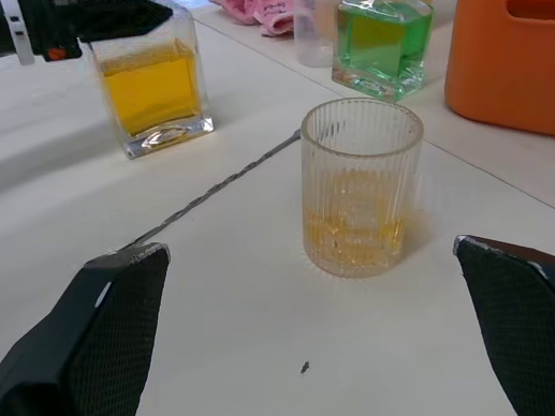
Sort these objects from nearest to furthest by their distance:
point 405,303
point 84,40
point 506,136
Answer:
point 405,303 → point 84,40 → point 506,136

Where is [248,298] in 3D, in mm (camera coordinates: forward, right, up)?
(267, -19, -58)

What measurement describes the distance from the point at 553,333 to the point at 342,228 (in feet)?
0.601

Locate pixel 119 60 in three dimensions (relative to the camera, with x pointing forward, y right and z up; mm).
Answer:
(347, -130, 121)

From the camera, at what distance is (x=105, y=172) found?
381mm

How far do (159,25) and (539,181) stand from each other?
33.4cm

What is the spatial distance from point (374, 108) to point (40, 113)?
388mm

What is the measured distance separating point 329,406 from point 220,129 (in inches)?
11.77

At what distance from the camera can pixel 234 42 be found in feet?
1.995

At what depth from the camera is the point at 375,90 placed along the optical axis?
45.6cm

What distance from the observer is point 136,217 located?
33.1 centimetres

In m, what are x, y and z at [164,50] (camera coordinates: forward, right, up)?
(0.360, -0.096, 0.134)

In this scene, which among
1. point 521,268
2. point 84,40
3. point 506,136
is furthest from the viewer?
point 506,136

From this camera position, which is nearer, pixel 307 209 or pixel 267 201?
pixel 307 209

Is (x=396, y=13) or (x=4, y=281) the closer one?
(x=4, y=281)

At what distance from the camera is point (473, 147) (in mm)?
385

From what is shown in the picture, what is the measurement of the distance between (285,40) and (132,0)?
312 mm

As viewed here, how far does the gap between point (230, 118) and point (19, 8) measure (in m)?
0.207

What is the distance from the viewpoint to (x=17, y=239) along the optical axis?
1.032 ft

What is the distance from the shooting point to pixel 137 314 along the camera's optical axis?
79 millimetres

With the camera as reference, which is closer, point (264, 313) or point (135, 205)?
point (264, 313)

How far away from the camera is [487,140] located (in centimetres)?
39.2

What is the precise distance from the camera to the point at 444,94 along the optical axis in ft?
1.400
